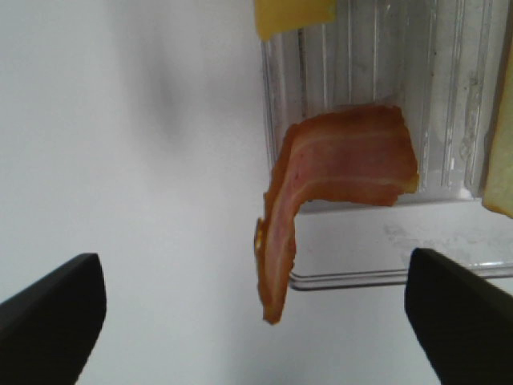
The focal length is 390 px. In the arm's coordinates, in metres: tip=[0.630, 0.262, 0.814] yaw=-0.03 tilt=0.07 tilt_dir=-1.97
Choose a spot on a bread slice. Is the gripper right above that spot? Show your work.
Bread slice: pixel (498, 200)
Where the gripper would land: (254, 279)
Error right in the image ~ 0.111 m
Error up in the image ~ -0.006 m, ignoring height (the point only appears above the landing spot because of the viewpoint)
Image right, in the arm's axes = (cos(yaw), sin(yaw)) = (cos(-0.03), sin(-0.03)) = (1.000, -0.030)
Image up, in the arm's axes = (-sin(yaw), cos(yaw)) = (0.030, 1.000)
Move = error right * image right + error up * image up = 0.111 * (1.000, -0.030) + (-0.006) * (0.030, 1.000) = (0.111, -0.009) m
New position = tip + move = (0.630, 0.262) + (0.111, -0.009) = (0.741, 0.253) m
Distance to move = sqrt(0.111**2 + (-0.009)**2) = 0.111 m
Lined up (within 0.02 m)? 0.111 >= 0.02, so no
